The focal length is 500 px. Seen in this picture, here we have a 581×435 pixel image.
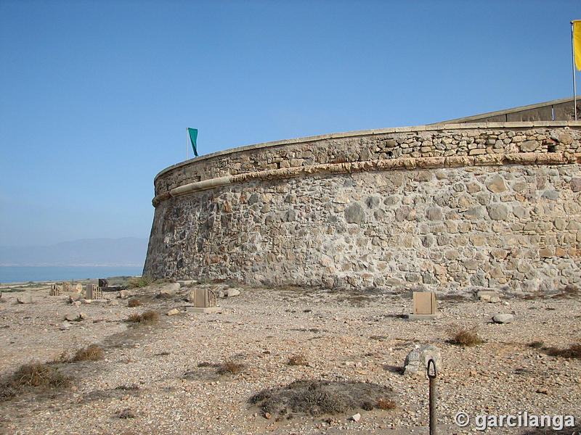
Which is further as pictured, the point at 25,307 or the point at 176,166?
the point at 176,166

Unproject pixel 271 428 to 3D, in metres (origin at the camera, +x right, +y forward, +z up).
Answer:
(-0.16, 4.22, -1.77)

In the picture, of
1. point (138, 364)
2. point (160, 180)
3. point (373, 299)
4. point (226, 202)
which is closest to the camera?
point (138, 364)

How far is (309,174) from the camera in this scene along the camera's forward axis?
11.6m

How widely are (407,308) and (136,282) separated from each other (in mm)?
8043

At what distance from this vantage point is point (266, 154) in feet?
39.9

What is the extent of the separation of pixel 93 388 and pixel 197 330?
2.73 meters

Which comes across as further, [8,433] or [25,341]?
[25,341]

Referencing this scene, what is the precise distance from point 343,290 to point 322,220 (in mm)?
1657

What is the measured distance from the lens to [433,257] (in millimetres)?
10422

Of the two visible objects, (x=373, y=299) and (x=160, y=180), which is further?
(x=160, y=180)

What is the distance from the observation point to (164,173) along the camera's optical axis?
15.0m

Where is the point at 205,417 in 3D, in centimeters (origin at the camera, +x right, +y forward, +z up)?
(-75, 447, -178)

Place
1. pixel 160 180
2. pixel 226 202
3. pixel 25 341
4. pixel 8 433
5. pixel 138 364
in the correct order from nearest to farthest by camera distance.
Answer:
1. pixel 8 433
2. pixel 138 364
3. pixel 25 341
4. pixel 226 202
5. pixel 160 180

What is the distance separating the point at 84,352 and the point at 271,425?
314 cm

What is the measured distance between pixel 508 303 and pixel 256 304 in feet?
15.5

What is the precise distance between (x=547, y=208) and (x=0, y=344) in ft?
33.1

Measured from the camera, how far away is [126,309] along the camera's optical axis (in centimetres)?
1030

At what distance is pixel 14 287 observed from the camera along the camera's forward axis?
2297 cm

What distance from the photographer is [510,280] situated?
10047 millimetres

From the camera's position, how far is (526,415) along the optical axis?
4.26m

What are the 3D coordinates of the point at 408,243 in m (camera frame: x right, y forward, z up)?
(2.49, 10.62, -0.54)

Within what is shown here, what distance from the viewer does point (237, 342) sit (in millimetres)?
7012
